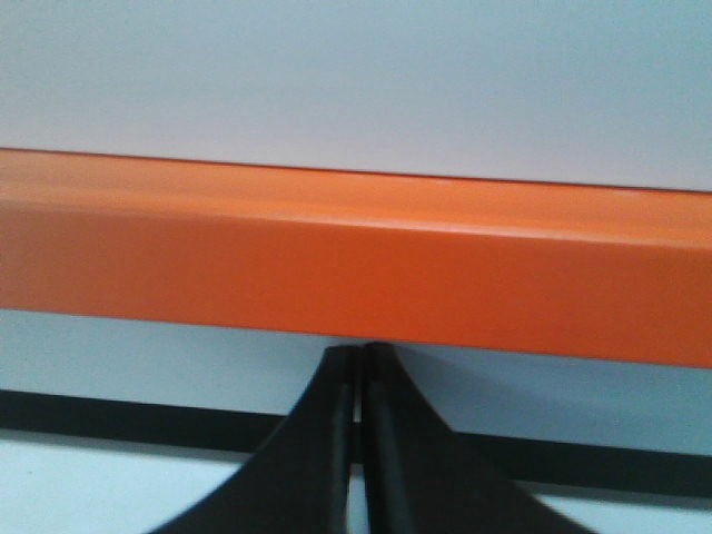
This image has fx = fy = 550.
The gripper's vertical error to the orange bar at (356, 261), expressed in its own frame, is 0.04 m up.
